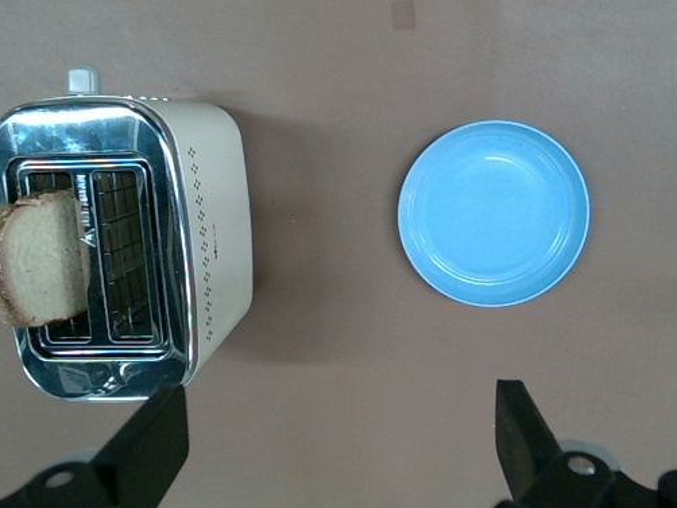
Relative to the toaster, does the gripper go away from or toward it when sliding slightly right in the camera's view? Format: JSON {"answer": "away from"}
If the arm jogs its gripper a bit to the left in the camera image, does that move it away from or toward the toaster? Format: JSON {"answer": "toward"}
